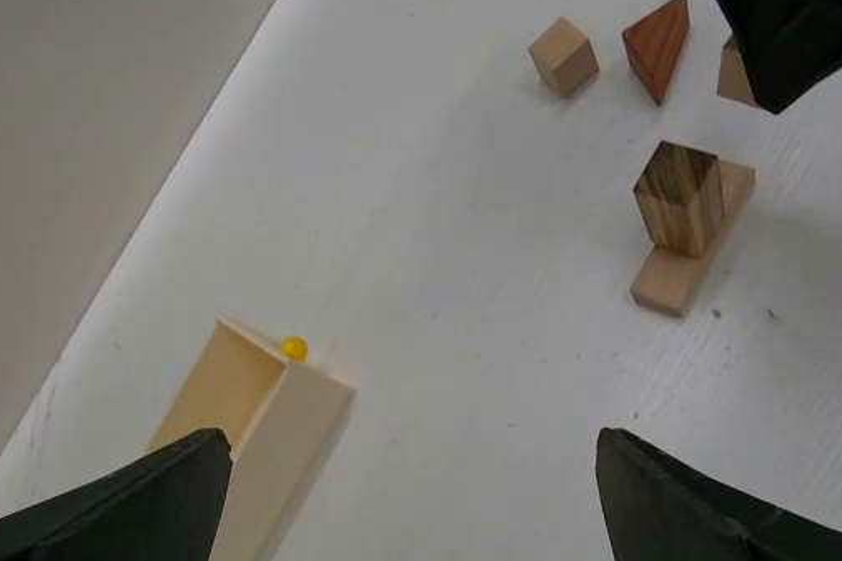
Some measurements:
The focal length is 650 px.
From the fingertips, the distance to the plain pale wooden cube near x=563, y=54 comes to 352 mm.
